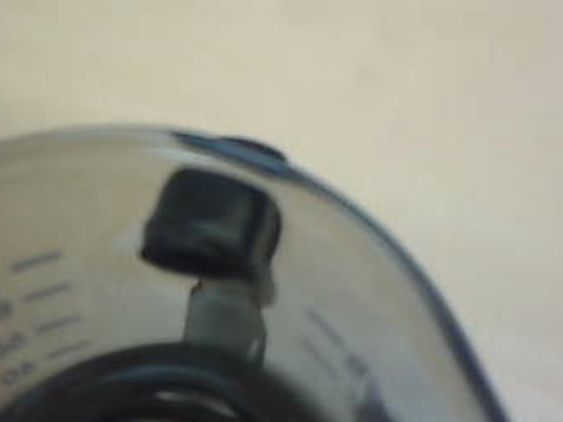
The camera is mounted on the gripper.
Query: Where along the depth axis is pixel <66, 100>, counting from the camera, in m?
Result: 0.316 m
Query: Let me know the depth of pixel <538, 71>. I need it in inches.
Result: 12.6 in
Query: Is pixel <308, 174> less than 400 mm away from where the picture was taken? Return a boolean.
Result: true
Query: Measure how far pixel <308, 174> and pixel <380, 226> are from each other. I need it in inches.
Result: 1.4 in
